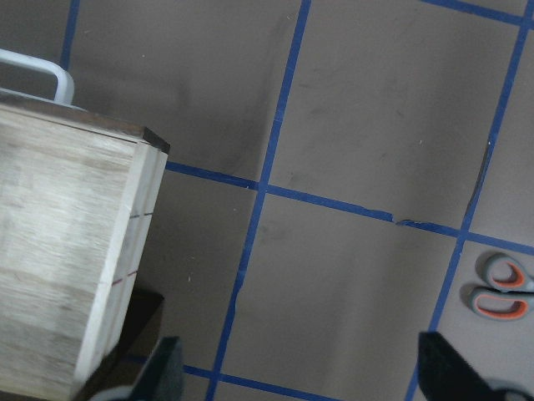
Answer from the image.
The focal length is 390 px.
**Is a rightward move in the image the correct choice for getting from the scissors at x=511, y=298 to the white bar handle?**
no

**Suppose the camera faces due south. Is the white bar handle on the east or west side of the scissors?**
east

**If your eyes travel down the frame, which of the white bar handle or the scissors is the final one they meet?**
the scissors

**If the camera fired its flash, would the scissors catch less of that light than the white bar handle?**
yes

